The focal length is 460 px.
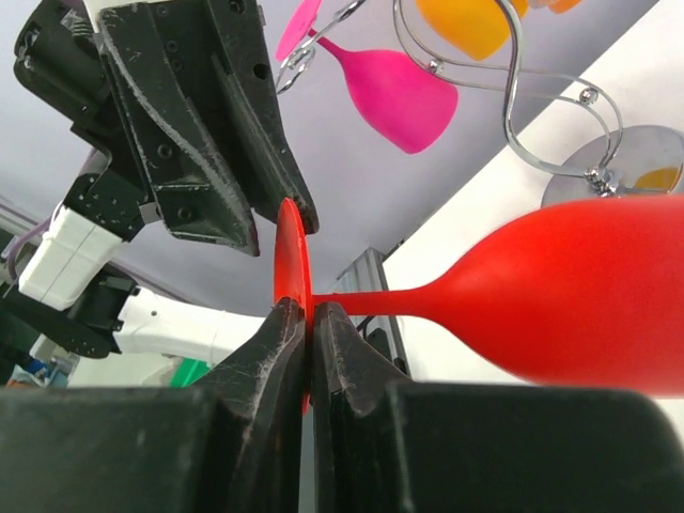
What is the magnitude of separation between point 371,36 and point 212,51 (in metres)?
0.446

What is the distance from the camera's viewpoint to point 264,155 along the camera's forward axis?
183 mm

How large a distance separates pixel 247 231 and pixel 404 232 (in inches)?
25.75

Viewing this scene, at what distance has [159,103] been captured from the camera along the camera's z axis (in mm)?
181

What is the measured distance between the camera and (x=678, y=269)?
0.517 feet

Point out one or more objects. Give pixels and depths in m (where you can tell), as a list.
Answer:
- rack (630,160): 0.462 m
- pink glass (392,90)

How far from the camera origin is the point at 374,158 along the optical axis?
721 millimetres

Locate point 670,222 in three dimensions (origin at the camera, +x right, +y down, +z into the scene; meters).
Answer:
(0.116, -0.012, 0.167)

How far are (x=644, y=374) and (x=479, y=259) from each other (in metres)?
0.064

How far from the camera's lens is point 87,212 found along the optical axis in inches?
13.16

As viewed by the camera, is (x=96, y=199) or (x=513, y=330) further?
(x=96, y=199)

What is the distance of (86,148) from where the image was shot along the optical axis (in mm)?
651

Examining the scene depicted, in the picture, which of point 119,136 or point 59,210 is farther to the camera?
point 59,210

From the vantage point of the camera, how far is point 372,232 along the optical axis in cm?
80.2

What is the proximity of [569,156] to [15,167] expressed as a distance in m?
0.765

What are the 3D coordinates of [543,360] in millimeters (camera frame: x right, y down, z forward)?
(68, 35, 160)

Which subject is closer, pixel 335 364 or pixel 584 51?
pixel 335 364

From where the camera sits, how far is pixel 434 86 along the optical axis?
45.4 cm
